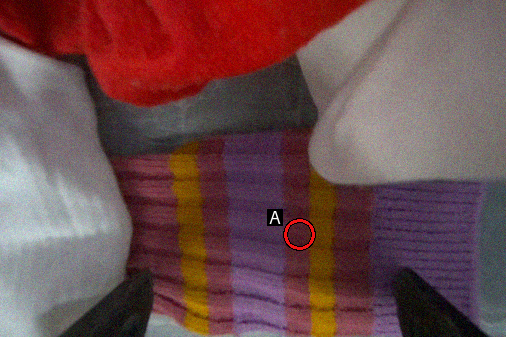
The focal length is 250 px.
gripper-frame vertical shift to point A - up 1.4 cm
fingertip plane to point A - 1.0 cm
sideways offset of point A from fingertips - right 1.0 cm
